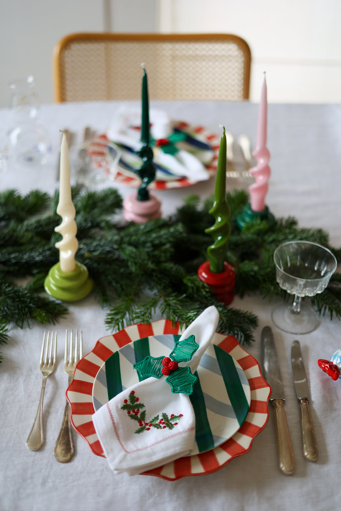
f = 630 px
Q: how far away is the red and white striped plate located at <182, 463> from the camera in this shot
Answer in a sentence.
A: The red and white striped plate located at <182, 463> lies at roughly 0.796 meters from the camera.
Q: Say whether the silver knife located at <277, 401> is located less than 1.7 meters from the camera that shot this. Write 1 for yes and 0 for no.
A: 1
